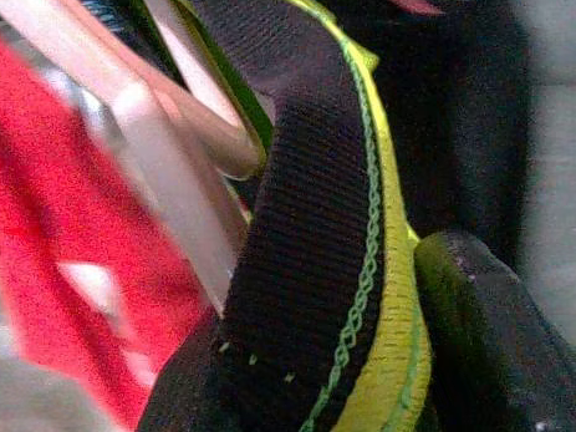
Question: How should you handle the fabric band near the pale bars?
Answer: Hold it gently and move it slowly so it doesn't snag on the bars or stretch out of shape.

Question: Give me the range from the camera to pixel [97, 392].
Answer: Approx. 54.4 cm.

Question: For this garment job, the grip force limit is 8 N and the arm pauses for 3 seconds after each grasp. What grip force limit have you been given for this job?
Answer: The grip force limit is 8 N.

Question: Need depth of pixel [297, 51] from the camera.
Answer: Approx. 7.5 cm.

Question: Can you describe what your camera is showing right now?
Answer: A black ribbed band of fabric with yellow-green material along its edge fills the middle of the view, between dark shapes at the bottom that look like your gripper's fingers. Pale pinkish bars that look like part of a clothes hanger are at the upper left, with bright red fabric behind them. The background is blurry and mostly grey and black.

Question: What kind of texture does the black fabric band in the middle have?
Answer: Fine ribbed lines

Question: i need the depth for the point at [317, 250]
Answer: Approx. 6.1 cm.

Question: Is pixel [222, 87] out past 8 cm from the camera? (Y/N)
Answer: Y.

